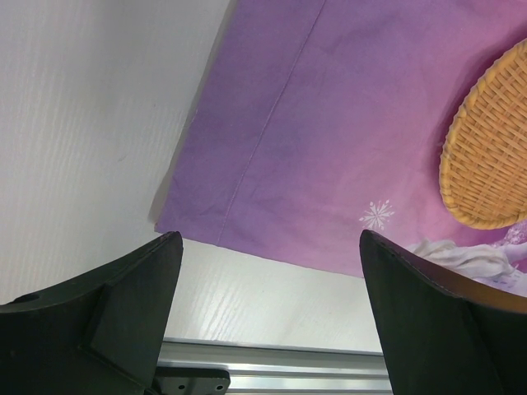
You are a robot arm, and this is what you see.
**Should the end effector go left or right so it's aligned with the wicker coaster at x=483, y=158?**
Right.

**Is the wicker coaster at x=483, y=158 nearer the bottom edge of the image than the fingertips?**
No.

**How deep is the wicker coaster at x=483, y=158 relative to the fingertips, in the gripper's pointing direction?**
13.3 centimeters.

